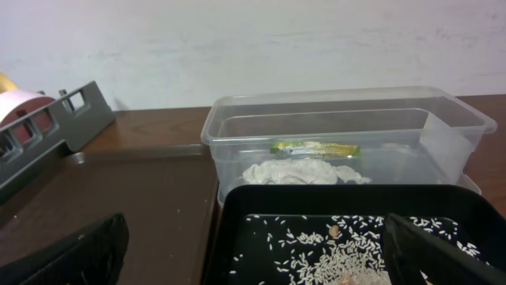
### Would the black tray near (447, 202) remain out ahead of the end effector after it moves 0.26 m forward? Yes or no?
No

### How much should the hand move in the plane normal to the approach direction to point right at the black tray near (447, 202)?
Right by 22 cm / down by 11 cm

